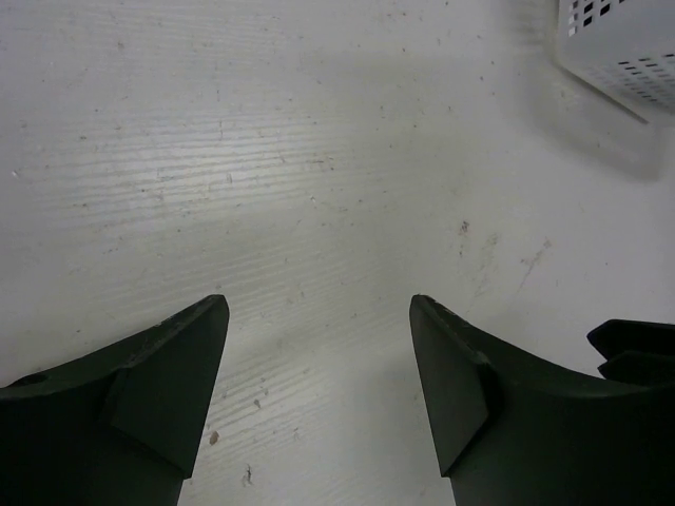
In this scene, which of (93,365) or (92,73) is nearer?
(93,365)

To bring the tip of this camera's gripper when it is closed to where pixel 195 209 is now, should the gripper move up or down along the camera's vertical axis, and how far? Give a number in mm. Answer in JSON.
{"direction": "up", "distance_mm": 39}

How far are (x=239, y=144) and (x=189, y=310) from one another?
0.331 feet

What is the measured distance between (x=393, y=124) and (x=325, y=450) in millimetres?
191

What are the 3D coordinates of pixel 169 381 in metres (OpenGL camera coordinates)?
(-0.039, -0.030, -0.099)

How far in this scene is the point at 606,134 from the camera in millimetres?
384

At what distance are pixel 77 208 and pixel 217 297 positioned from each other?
0.237ft

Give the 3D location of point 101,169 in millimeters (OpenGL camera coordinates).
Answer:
(-93, 37, -167)

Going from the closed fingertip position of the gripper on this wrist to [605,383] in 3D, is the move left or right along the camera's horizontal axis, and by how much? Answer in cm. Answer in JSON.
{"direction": "right", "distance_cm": 5.2}

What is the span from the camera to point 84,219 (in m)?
0.163

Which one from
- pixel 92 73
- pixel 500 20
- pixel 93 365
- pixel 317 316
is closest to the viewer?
pixel 93 365

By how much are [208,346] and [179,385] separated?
2.5cm

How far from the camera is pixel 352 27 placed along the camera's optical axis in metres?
0.233

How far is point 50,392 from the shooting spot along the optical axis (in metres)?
0.064

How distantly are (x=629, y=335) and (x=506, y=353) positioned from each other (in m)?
0.104

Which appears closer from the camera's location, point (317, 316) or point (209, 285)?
point (209, 285)

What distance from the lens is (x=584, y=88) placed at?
1.196 ft

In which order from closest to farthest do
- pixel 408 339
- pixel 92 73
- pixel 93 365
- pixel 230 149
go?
pixel 93 365 → pixel 92 73 → pixel 230 149 → pixel 408 339

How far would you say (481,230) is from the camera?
0.289m

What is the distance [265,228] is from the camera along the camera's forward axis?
0.204 metres

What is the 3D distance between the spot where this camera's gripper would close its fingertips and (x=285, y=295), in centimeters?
6.2

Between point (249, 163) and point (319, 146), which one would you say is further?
point (319, 146)

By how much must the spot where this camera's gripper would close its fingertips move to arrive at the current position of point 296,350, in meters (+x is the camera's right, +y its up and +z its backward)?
(-0.012, -0.031, -0.063)

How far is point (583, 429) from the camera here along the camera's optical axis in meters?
0.049

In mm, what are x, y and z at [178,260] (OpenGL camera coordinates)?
(-67, -1, -182)

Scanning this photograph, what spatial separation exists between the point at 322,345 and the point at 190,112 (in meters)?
0.132

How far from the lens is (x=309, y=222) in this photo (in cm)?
21.7
